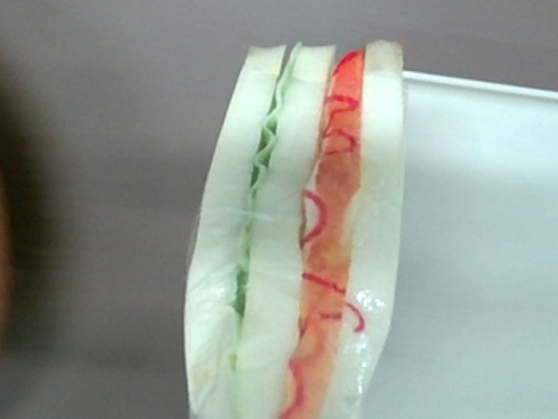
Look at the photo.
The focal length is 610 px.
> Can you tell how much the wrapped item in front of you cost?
I can't tell what it cost just from looking at it.
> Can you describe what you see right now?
I see a toy-like or real layered sandwich in clear wrapping, with green and orange-red fillings between white slices, against a grey background with a pale surface on the right.
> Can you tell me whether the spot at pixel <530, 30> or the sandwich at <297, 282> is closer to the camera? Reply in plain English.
The sandwich at <297, 282> is nearer.
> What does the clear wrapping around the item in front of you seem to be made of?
Thin, clear plastic
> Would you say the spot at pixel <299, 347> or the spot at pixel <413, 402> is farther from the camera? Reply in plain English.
The spot at pixel <413, 402> is the farther one.
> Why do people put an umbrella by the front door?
So it's easy to grab on the way out when it's raining.
